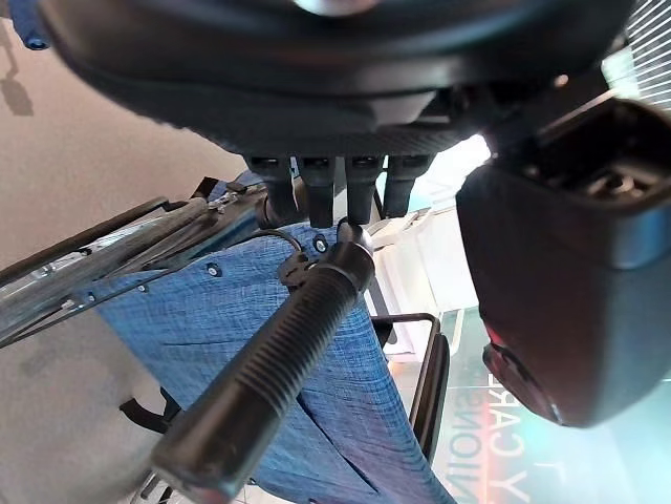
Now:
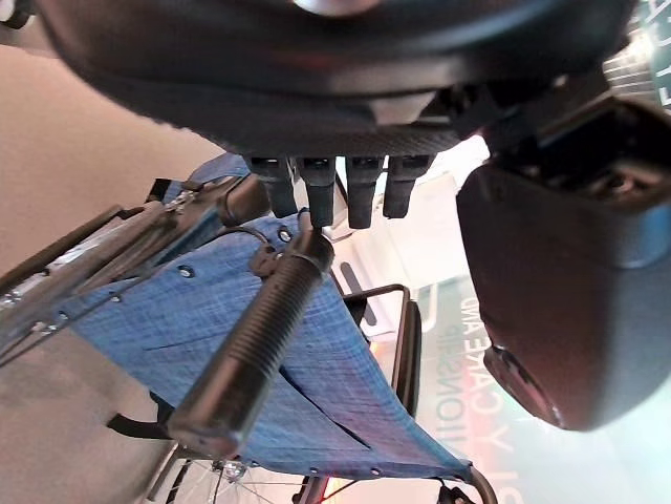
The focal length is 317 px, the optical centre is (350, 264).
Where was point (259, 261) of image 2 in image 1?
[289, 270]
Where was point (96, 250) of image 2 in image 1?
[134, 237]
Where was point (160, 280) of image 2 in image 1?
[187, 275]
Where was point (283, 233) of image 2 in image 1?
[319, 242]
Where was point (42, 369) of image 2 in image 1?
[67, 343]
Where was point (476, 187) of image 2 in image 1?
on the gripper
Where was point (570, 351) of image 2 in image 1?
on the gripper
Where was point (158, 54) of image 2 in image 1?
on the gripper
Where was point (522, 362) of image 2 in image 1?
on the gripper
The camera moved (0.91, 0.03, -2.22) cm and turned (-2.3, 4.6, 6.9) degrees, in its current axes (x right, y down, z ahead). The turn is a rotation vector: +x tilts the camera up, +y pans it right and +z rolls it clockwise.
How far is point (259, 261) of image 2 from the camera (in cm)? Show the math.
Match in image 1: (289, 270)
Lens distortion: small
With the camera's turn undone = (289, 270) rotated by (2.3, -4.6, -6.9) degrees = (263, 266)
Shift in y = 266 - 261 = 5 px, too small to triangulate
Depth ≈ 26.9 cm
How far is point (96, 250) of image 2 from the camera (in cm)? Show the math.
Match in image 1: (134, 237)
Lens distortion: small
With the camera's turn undone = (134, 237) rotated by (2.3, -4.6, -6.9) degrees = (91, 252)
Shift in x = 91 - 96 = -5 px, too small to triangulate
Depth ≈ 42.2 cm
